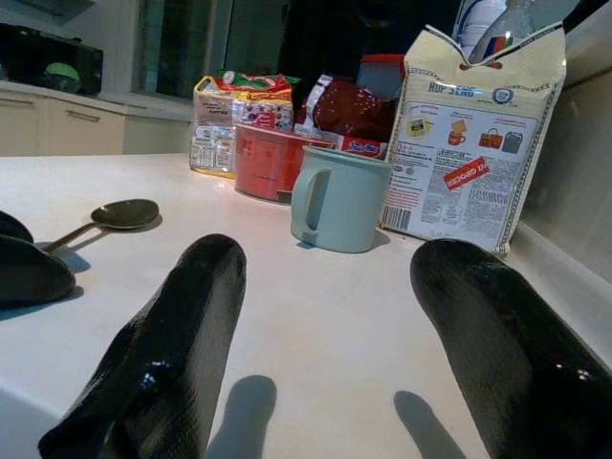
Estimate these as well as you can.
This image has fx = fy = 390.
**Question:** Between the spot at pixel (77, 350) and the spot at pixel (329, 247), what's the distance (cm)?
**Answer:** About 21.8 centimetres

**Question:** The spot at pixel (461, 246) — depth (cm)?
**Answer:** About 9.1 centimetres

**Question:** How far is the spot at pixel (77, 350) from me, looking through this camera (cm)?
**Answer:** About 14.5 centimetres

**Question:** From the camera's point of view, which is nearer: the spot at pixel (573, 288) or the spot at pixel (440, 430)?
**Answer:** The spot at pixel (440, 430)

**Question:** Give the depth of the spot at pixel (329, 247) relative to the camera. Answer in cm.
**Answer:** About 33.2 centimetres

